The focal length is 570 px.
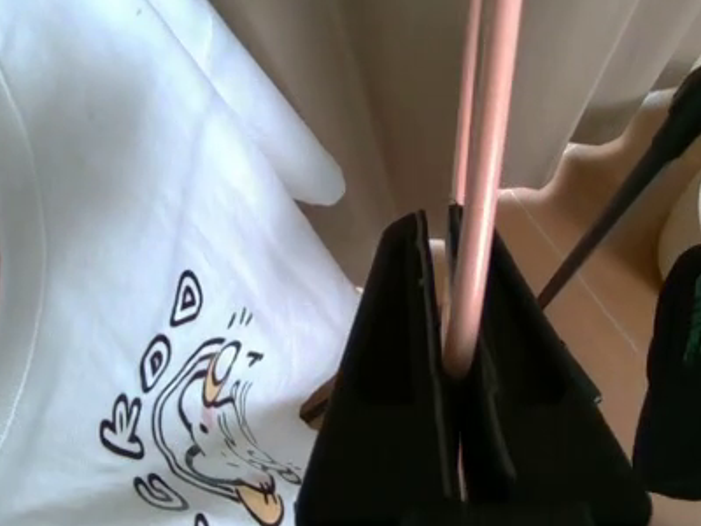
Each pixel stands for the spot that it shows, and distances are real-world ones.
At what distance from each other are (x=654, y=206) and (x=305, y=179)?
3.081ft

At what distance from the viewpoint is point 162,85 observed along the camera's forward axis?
0.923ft

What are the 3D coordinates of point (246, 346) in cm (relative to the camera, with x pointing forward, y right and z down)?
(46.1, -8.1, 6.5)

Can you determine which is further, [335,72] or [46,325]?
[335,72]

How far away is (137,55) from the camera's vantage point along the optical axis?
260mm

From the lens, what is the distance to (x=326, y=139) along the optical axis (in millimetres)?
507

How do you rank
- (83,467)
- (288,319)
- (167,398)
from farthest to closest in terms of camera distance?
1. (288,319)
2. (167,398)
3. (83,467)

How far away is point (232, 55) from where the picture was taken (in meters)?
0.338

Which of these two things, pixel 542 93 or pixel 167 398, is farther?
pixel 542 93

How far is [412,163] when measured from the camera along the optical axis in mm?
819

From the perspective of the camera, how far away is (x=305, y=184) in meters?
0.479

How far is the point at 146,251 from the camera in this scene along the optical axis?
0.289 m

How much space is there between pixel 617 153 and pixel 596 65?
0.491 m

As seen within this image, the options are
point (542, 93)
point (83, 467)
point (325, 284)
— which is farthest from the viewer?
point (542, 93)

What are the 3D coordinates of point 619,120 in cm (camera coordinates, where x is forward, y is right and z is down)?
(108.8, 52.8, -28.2)

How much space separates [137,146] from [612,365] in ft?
3.361

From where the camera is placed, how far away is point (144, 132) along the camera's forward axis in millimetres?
275

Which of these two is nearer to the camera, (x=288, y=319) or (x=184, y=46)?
(x=184, y=46)

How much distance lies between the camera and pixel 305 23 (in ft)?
1.362

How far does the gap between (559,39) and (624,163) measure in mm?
566

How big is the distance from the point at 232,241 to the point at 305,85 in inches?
5.36

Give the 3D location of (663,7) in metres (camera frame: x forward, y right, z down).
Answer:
(0.770, 0.440, -0.360)

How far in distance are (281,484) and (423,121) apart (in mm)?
453
